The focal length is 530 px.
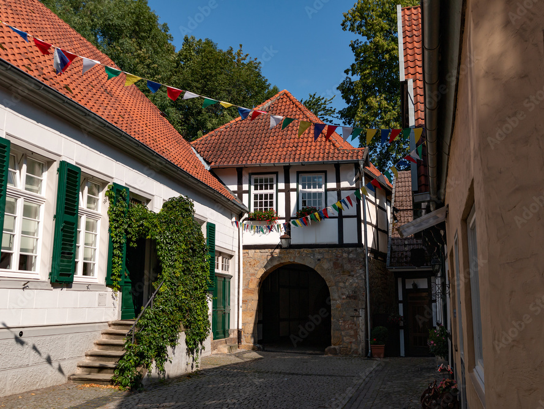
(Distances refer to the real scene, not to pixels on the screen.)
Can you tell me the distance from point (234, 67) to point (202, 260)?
16.3 metres

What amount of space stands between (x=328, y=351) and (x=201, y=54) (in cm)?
1491

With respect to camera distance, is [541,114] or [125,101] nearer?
[541,114]

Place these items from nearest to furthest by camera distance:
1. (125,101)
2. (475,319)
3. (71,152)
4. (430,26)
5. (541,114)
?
(541,114) → (430,26) → (475,319) → (71,152) → (125,101)

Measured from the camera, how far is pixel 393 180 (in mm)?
20797

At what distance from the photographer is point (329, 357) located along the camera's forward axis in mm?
14579

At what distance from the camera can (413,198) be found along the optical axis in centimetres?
760

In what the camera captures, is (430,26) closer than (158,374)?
Yes

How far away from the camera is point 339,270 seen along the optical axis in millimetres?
15419

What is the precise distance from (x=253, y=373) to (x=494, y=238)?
357 inches

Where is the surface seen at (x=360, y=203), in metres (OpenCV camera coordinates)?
(2.63, -0.02, 15.69)

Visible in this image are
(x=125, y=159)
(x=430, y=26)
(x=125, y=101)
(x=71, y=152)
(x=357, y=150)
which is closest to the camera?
(x=430, y=26)

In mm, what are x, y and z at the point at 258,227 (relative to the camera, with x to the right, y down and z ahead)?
(-410, 691, 16099)

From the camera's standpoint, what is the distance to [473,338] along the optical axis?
12.6ft

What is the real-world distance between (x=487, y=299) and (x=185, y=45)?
2417 centimetres

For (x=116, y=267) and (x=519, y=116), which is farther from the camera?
(x=116, y=267)

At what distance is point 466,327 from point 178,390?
5.31m

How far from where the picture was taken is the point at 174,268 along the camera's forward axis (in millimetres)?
9134

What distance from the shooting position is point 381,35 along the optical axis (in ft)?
69.3

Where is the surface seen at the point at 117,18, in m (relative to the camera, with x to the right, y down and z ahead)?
(-6.24, -7.51, 21.42)

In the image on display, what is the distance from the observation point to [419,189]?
347 inches

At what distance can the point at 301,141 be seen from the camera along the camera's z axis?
54.7ft

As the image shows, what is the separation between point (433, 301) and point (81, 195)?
11117 millimetres
